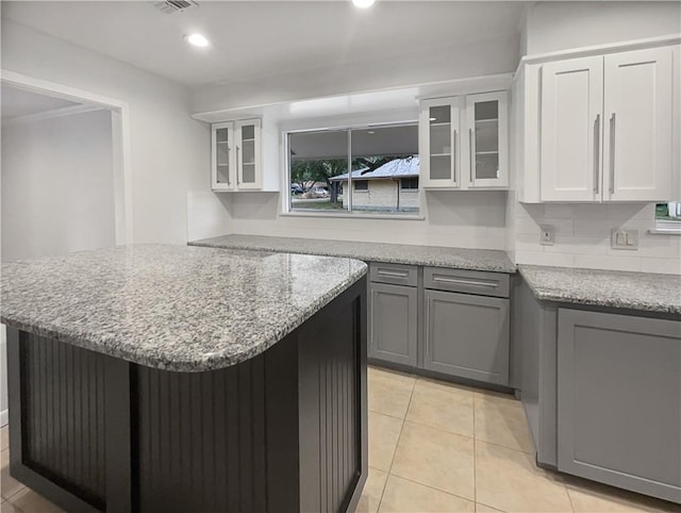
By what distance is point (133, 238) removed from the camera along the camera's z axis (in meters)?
3.11

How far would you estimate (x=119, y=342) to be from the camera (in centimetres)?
78

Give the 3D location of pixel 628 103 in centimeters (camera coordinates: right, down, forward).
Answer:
(148, -78, 190)

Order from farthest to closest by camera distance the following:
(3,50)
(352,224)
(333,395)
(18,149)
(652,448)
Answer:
(18,149) → (352,224) → (3,50) → (652,448) → (333,395)

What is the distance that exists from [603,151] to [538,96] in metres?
0.46

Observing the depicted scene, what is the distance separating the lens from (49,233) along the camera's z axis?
4504 mm

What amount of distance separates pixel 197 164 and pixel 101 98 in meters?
1.02

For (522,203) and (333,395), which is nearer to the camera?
(333,395)

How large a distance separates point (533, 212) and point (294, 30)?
6.42ft

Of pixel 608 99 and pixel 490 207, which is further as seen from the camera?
pixel 490 207

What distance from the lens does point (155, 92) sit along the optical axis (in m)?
3.28

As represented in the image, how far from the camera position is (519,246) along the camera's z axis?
236cm

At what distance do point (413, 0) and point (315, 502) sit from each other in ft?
8.10

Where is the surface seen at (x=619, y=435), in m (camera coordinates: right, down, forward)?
(1.22, 0.78, 1.62)

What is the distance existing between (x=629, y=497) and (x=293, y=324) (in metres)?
1.88

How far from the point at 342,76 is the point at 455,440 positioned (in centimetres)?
273

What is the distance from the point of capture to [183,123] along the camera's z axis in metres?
3.57

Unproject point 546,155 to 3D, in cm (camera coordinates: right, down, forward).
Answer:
(116, -56, 208)

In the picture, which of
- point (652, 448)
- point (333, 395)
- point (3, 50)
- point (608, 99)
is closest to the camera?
point (333, 395)

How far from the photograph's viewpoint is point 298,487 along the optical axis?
3.22ft

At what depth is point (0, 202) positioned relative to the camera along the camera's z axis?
4617mm

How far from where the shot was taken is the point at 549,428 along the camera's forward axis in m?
1.76

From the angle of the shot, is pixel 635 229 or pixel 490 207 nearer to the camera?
pixel 635 229
